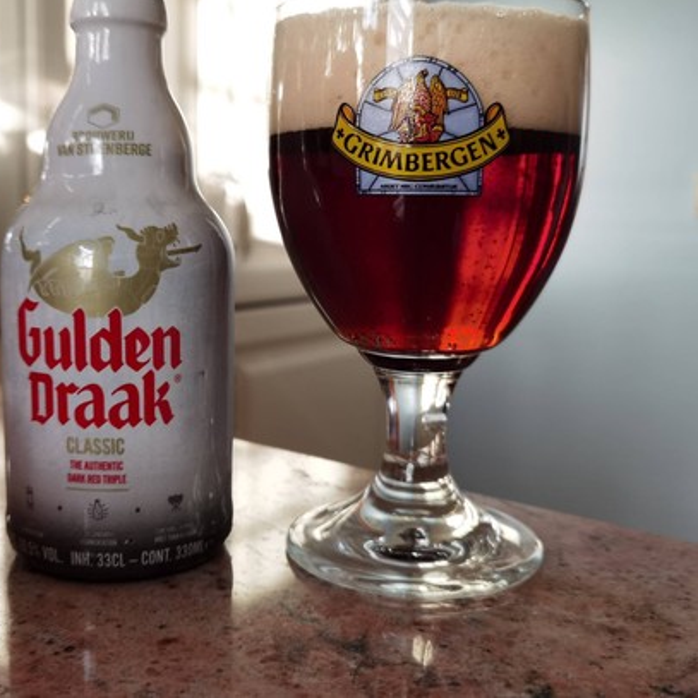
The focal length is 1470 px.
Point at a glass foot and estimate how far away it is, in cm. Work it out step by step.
Position in the image: (414, 553)
Edge pixels: (287, 542), (541, 559)
Span in pixels = √((541 − 287)² + (559 − 542)²) = 255 px
Actual span ≈ 7.2 cm
Distance from the camera = focal length × actual span ÷ span in pixels = 1470 × 7.2 ÷ 255 = 41.5 cm
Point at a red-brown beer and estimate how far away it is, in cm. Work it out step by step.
Position in the image: (426, 242)
Edge pixels: (288, 246), (566, 235)
Span in pixels = √((566 − 288)² + (246 − 235)²) = 278 px
Actual span ≈ 7.8 cm
Distance from the camera = focal length × actual span ÷ span in pixels = 1470 × 7.8 ÷ 278 = 41.2 cm
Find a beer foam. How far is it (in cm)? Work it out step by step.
Position in the image: (450, 36)
Edge pixels: (275, 60), (587, 60)
Span in pixels = 587 − 275 = 312 px
Actual span ≈ 8.7 cm
Distance from the camera = focal length × actual span ÷ span in pixels = 1470 × 8.7 ÷ 312 = 41.0 cm
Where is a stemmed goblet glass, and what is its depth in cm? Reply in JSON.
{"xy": [426, 234], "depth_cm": 40.3}
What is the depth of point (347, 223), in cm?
41.2
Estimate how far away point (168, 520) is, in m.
0.402
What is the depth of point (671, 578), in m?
0.407
